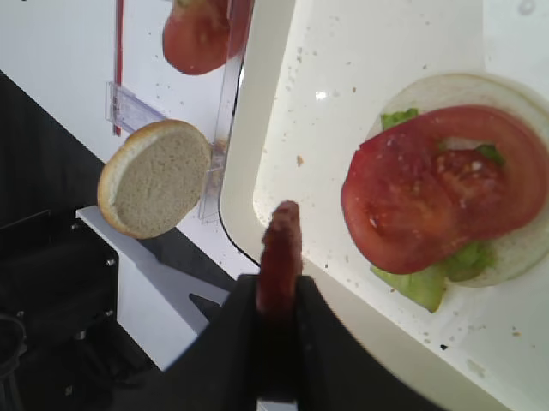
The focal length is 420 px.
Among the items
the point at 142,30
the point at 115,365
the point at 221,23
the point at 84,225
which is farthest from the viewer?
the point at 115,365

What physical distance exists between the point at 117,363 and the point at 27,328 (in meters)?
2.062

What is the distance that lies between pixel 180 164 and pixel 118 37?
15.9 centimetres

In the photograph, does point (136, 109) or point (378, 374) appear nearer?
point (378, 374)

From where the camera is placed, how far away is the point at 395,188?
191 mm

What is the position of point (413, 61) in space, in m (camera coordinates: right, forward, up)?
(0.065, 0.200, 0.063)

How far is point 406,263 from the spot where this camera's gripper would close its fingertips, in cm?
9.6

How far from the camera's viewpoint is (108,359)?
7.131 feet

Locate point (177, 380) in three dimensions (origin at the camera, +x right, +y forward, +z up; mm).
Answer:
(-16, 69, -31)

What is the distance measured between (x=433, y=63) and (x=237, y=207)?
0.518 ft

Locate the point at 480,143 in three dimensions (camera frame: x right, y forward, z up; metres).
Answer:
(0.081, 0.167, 0.020)

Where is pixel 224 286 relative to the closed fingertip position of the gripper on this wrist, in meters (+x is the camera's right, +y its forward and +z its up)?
(-0.059, 0.355, -0.073)

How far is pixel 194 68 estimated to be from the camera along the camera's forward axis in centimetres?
25.2

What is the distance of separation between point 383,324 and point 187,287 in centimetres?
25.3

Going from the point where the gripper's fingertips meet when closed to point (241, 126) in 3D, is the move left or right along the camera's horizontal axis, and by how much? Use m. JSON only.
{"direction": "left", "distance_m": 0.022}

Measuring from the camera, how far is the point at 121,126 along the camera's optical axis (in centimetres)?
39.3

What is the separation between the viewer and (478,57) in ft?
0.596

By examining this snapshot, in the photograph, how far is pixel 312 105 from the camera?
246 millimetres

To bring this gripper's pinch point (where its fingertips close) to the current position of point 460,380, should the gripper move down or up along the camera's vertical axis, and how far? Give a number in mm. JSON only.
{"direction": "down", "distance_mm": 66}

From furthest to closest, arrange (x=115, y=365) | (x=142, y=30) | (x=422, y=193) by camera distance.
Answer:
1. (x=115, y=365)
2. (x=142, y=30)
3. (x=422, y=193)

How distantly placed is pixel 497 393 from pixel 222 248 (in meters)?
0.213

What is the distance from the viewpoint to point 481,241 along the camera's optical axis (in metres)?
0.176

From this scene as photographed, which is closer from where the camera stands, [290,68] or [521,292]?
[521,292]

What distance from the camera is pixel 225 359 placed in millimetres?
76

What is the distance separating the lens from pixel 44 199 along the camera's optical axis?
2.689m

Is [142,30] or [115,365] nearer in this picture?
[142,30]

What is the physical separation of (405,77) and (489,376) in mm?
156
